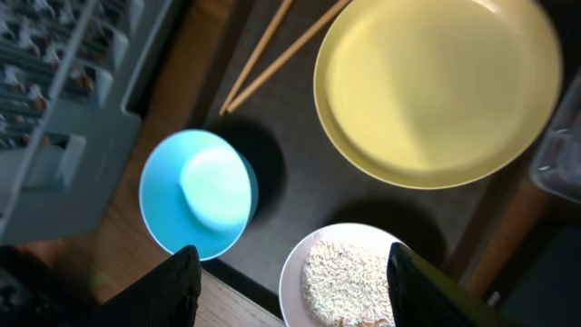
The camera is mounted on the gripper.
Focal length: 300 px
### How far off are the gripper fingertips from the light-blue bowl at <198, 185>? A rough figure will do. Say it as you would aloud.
Ten inches

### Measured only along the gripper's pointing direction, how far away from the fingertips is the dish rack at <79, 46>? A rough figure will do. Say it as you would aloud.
Eight inches

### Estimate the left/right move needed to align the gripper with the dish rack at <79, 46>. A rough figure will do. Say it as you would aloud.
Left seven inches

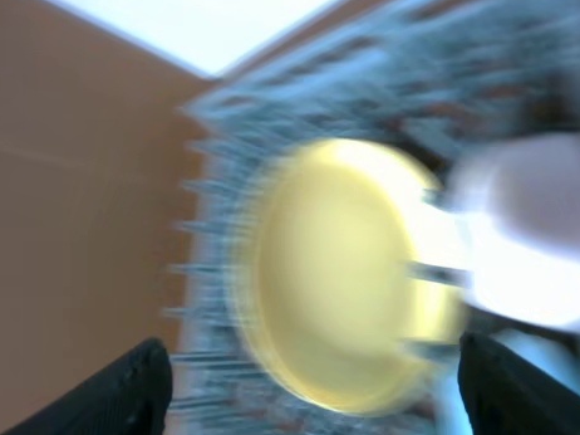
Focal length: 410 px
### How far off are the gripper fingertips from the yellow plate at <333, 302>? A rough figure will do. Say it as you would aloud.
Nine inches

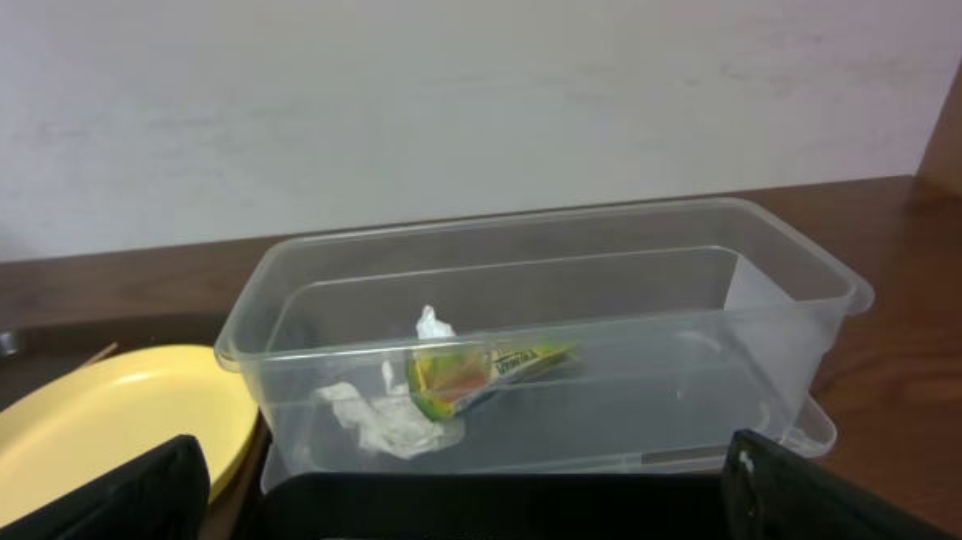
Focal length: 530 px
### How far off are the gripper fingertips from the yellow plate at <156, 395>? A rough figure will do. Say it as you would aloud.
Fourteen inches

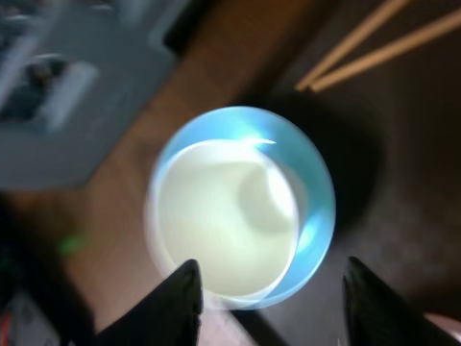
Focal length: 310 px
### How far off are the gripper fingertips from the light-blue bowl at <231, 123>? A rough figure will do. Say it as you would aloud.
Five inches

